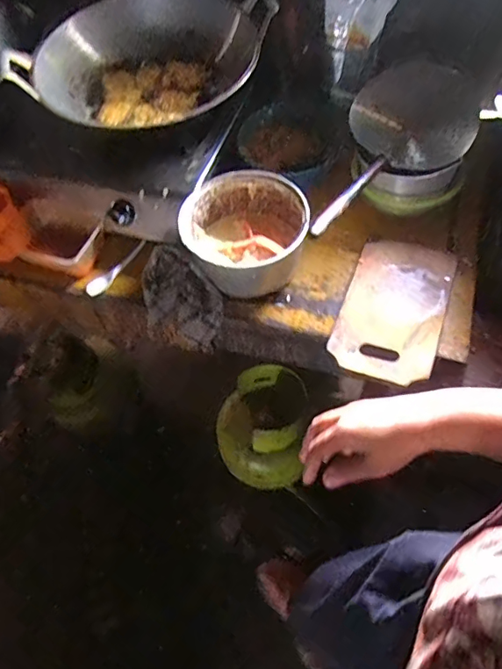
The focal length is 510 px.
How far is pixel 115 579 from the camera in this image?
132.6 centimetres

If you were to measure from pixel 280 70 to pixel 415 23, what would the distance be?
25.2 centimetres

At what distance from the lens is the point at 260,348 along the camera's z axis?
0.91m

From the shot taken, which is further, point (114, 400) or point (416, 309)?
point (114, 400)

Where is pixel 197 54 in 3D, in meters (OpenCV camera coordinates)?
(-0.102, -0.529, 0.961)

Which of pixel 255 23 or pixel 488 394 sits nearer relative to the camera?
pixel 488 394

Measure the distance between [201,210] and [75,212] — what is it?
252 millimetres

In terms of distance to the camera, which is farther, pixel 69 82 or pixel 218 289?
pixel 69 82

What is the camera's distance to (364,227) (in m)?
0.93

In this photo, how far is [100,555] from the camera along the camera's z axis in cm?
135.0

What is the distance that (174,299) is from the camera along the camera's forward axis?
85.4 centimetres

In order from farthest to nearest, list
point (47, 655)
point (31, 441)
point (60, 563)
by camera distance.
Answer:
point (31, 441) > point (60, 563) > point (47, 655)

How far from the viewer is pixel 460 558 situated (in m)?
0.36

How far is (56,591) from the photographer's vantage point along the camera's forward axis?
129.4 cm

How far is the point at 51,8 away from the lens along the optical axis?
1066mm

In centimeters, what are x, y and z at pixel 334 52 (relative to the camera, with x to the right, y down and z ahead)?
(15.9, -53.6, 96.5)

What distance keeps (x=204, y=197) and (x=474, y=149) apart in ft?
1.46

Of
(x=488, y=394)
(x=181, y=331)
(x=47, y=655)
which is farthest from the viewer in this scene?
(x=47, y=655)

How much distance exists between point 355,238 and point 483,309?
323mm

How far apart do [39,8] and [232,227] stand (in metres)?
0.65

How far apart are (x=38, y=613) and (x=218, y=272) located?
1013 millimetres

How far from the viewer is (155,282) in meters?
0.86

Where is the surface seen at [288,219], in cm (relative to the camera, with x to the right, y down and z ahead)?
(6.7, -20.8, 91.5)
